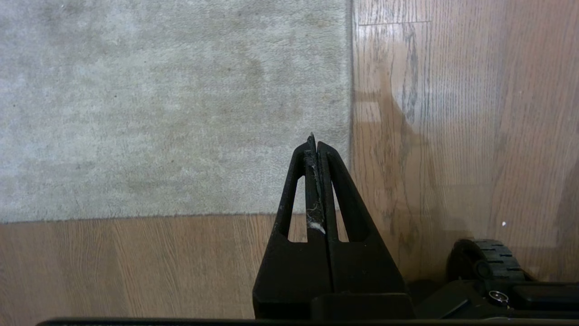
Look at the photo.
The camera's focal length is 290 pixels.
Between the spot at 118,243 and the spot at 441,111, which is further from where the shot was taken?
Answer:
spot at 118,243
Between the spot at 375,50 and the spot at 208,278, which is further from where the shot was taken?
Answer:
spot at 208,278
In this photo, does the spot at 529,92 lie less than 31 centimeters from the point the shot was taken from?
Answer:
No
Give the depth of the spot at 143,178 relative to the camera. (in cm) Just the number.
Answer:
57.5
